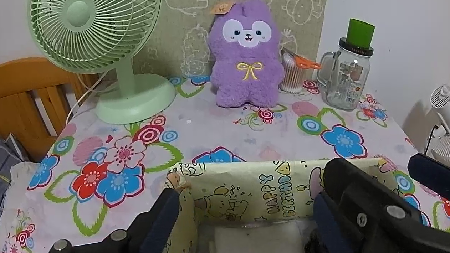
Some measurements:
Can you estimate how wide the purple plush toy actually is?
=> 12.2 cm.
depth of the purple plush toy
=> 37.4 cm.
